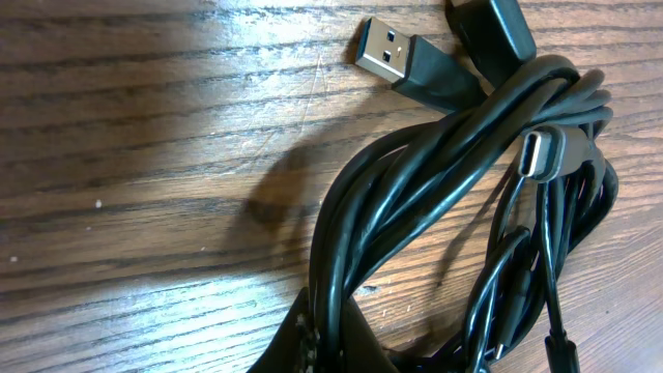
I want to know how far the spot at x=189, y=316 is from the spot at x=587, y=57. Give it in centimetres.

roughly 17.3 cm

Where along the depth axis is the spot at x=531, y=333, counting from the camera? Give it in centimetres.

roughly 20.7 cm

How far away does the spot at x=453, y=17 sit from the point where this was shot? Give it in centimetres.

roughly 9.7 cm

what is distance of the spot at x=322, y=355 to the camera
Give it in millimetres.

roughly 73 mm

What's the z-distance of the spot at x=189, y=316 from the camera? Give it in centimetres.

roughly 9.5 cm

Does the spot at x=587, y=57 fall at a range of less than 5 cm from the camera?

no

